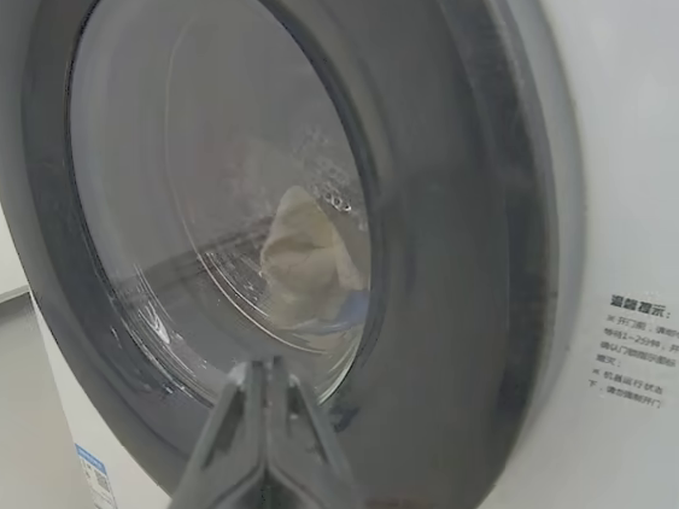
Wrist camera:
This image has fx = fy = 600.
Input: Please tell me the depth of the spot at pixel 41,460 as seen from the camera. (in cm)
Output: 84.0 centimeters
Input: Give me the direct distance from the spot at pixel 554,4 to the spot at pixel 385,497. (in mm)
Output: 250 millimeters
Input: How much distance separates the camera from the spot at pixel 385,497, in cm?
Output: 32.8 centimeters
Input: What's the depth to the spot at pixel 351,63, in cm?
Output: 25.4 centimeters
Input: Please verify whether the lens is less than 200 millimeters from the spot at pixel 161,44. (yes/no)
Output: no
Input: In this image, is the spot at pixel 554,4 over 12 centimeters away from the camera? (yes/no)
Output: yes
